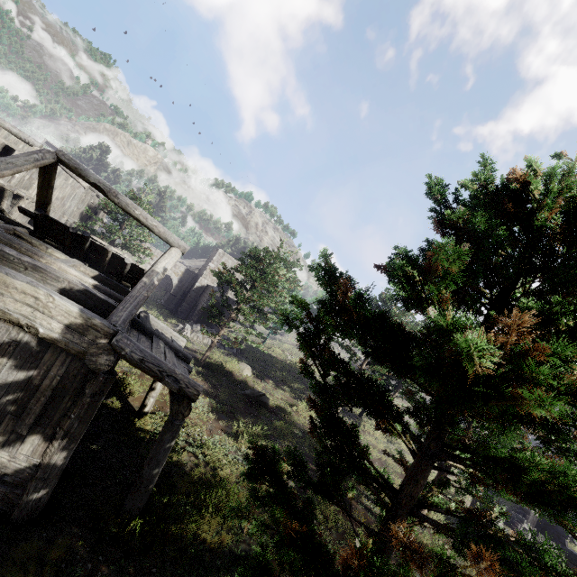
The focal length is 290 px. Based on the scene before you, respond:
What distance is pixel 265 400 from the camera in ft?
59.9

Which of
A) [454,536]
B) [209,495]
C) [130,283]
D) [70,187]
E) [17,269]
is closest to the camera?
[454,536]

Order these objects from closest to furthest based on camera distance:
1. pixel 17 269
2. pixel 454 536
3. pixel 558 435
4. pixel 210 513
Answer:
pixel 454 536, pixel 558 435, pixel 17 269, pixel 210 513

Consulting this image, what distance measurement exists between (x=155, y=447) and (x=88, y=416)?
1.68 meters

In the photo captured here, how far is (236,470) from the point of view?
10328 mm

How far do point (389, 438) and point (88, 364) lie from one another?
2481 cm

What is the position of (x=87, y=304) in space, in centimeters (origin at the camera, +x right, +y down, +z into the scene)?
(-558, 44, 800)

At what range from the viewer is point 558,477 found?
3318mm

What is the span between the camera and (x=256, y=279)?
58.1 feet

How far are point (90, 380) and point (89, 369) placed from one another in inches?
9.0

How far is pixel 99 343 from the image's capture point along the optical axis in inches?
241

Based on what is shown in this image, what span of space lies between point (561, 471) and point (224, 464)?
393 inches

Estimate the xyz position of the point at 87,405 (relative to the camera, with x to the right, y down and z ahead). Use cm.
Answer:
(-425, 247, 611)

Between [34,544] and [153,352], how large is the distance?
12.9 ft

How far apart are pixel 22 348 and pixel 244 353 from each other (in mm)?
23072

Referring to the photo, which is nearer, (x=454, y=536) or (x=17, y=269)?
(x=454, y=536)

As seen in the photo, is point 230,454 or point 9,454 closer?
point 9,454

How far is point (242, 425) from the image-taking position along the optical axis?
14102mm

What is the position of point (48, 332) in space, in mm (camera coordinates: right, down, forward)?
(-4828, 879, 5797)

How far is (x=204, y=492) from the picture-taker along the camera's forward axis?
8406 millimetres

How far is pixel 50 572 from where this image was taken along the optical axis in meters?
4.98

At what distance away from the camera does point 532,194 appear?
162 inches

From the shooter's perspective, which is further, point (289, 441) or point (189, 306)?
point (189, 306)
